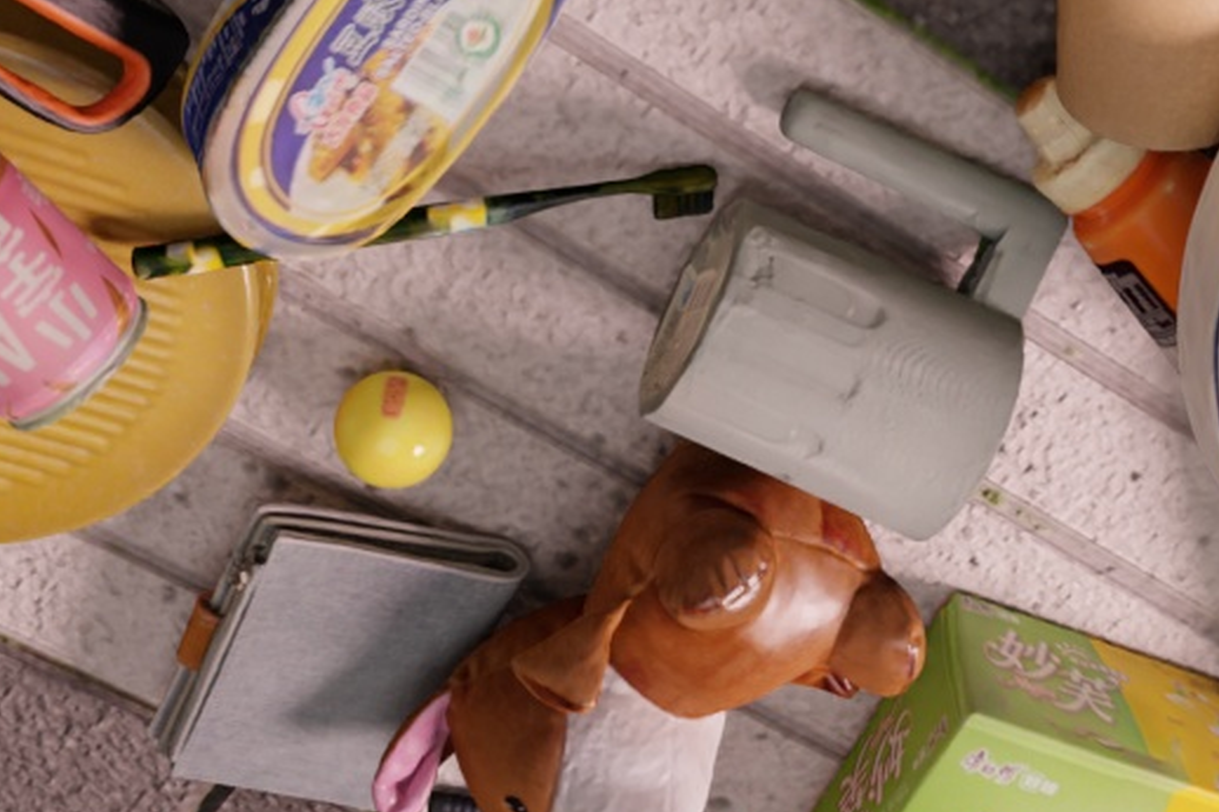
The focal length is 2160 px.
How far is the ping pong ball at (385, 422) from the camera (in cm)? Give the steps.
Opposite edges: (331, 429), (454, 429)
Actual size ≈ 4.2 cm
Size in pixels = 454 - 331 = 123 px
Distance = focal length · actual size / size in pixels = 2160 · 4.2 / 123 = 73.8 cm
